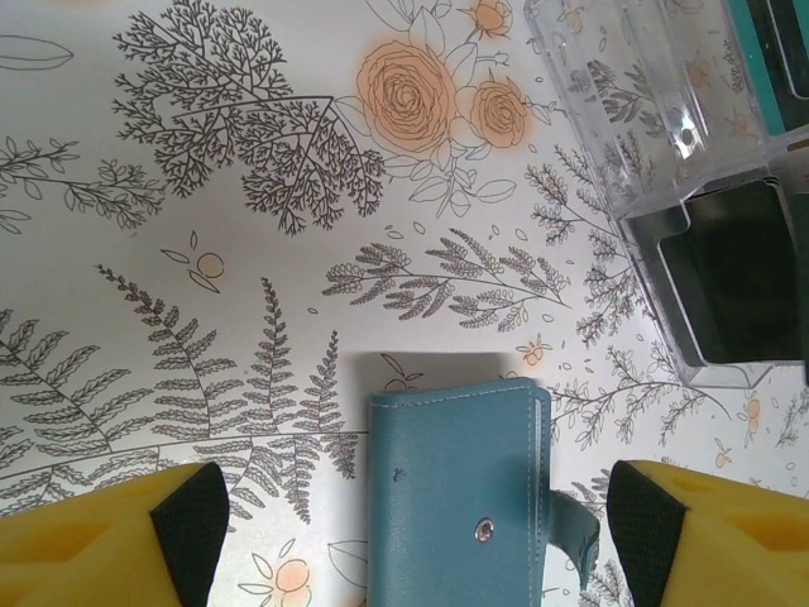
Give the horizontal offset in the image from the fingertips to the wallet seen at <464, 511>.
17 millimetres right
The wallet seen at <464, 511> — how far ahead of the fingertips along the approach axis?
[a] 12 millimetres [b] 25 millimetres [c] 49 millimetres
[c] 49 millimetres
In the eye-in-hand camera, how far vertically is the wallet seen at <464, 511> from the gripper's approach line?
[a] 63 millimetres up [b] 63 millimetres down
[b] 63 millimetres down
